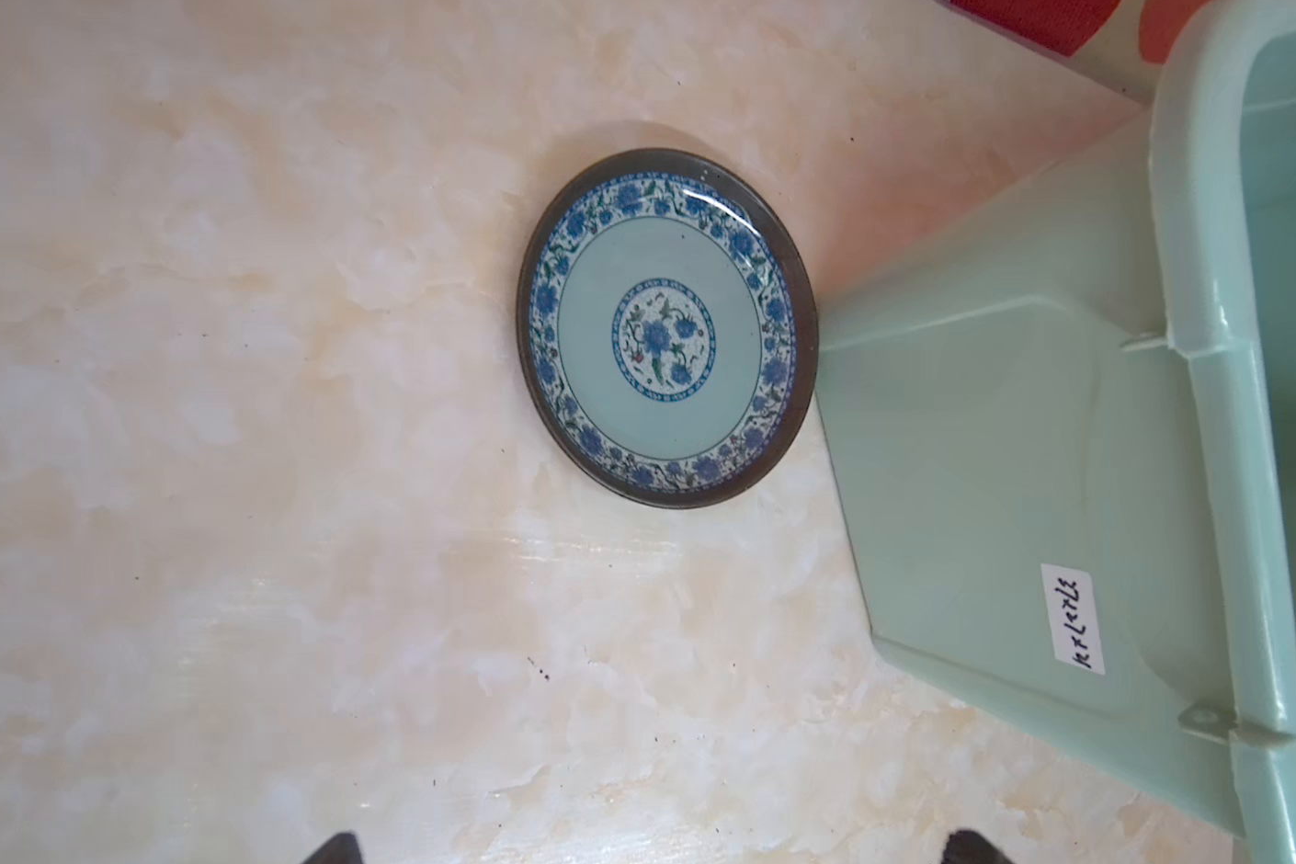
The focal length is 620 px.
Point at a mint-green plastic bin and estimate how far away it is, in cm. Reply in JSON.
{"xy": [1001, 465], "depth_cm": 23.3}
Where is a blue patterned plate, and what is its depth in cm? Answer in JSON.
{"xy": [665, 329], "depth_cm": 29.6}
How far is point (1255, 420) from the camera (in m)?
0.153
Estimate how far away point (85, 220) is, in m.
0.214
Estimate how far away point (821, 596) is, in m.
0.340
